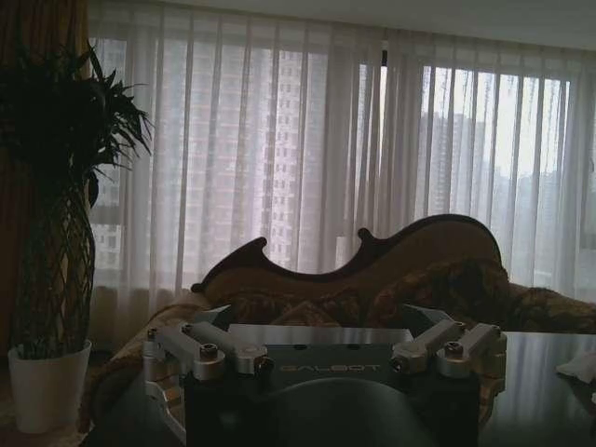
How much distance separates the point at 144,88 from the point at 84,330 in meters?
1.524

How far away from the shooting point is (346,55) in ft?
8.213

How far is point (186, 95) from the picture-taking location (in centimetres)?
238.6

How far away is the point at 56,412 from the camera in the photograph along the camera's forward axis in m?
1.615

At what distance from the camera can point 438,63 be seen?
8.540 ft

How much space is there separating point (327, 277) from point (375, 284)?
262 millimetres

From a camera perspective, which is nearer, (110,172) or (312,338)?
(312,338)

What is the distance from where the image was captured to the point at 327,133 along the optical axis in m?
2.507

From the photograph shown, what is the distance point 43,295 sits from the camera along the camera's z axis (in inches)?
63.77

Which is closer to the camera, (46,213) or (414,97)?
(46,213)

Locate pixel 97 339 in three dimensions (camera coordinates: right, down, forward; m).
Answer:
(-1.316, 0.725, 2.389)

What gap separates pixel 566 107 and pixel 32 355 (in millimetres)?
3655

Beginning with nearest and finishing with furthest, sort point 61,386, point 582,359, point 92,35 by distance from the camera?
point 582,359, point 61,386, point 92,35

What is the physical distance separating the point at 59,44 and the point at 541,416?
2756 millimetres

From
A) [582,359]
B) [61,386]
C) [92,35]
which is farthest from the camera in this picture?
[92,35]

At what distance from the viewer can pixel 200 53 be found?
2.394 metres

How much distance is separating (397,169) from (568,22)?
4.175 ft

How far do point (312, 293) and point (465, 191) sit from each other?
1523 mm

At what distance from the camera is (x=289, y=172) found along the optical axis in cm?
248.7

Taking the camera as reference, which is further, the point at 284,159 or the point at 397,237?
the point at 284,159

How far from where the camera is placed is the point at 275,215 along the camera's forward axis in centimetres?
248.6

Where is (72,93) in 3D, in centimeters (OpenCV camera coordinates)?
(-95.0, -56.8, 152.9)

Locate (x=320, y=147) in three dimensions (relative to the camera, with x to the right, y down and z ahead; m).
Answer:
(0.152, -0.553, 2.505)
